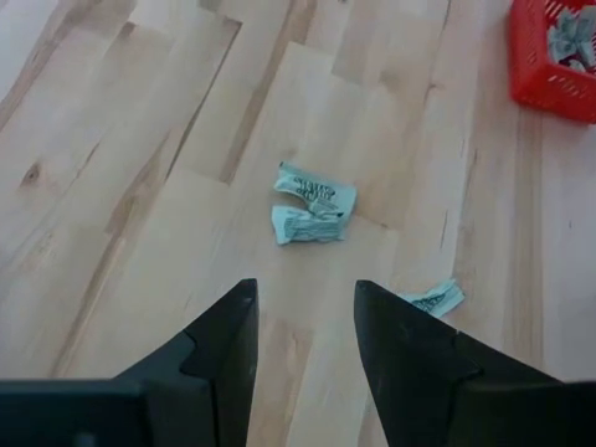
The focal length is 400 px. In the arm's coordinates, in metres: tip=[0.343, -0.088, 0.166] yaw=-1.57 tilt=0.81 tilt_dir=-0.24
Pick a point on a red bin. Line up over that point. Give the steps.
Red bin: at (579, 56)
Where the gripper would land: (229, 362)
Gap right in the image: about 0.328 m
Gap up in the image: about 0.287 m
Image right, in the arm's axes = (cos(yaw), sin(yaw)) = (cos(-1.57), sin(-1.57)) = (0.001, -1.000)
Image up, in the arm's axes = (-sin(yaw), cos(yaw)) = (1.000, 0.001)
Move = gap right * image right + gap up * image up = 0.328 * (0.001, -1.000) + 0.287 * (1.000, 0.001) = (0.287, -0.328) m
New position = tip + move = (0.343, -0.088) + (0.287, -0.328) = (0.630, -0.416) m
Distance to move = sqrt(0.287^2 + (-0.328)^2) = 0.436 m
Lined up before the move (within 0.02 m)? 0.436 >= 0.02, so no
